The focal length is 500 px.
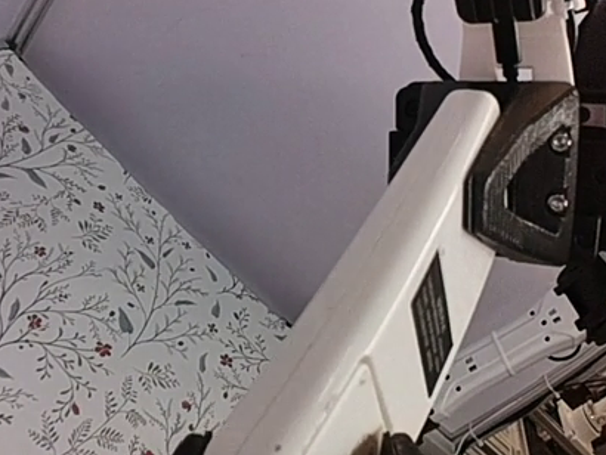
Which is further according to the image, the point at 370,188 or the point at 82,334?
the point at 370,188

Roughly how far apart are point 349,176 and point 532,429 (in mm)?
987

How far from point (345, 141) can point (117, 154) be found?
0.35m

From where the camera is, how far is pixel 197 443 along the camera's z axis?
0.286 ft

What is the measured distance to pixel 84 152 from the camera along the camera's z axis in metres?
0.65

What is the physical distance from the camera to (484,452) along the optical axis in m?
0.86

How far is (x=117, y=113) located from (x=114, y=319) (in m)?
0.37

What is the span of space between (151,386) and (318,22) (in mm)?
488

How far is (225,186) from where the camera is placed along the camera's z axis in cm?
73.8

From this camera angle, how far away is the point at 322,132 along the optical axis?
0.68 m

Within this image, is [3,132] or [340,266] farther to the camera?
[3,132]

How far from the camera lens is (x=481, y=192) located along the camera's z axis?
116 mm

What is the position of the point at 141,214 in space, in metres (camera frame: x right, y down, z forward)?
(-0.218, -0.016, 0.655)

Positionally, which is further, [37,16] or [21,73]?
[37,16]

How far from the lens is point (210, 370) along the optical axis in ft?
1.83

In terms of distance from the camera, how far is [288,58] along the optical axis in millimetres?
651

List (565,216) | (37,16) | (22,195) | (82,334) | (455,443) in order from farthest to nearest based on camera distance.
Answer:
1. (455,443)
2. (37,16)
3. (22,195)
4. (82,334)
5. (565,216)

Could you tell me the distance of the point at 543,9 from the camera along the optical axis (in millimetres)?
158

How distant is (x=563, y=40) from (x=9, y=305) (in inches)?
18.81

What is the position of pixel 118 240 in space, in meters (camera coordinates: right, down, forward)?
(-0.226, 0.017, 0.592)

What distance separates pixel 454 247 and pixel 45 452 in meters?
0.39

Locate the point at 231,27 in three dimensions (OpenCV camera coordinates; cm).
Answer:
(-9.9, -27.6, 65.2)

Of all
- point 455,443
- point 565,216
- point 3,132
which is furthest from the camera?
point 455,443
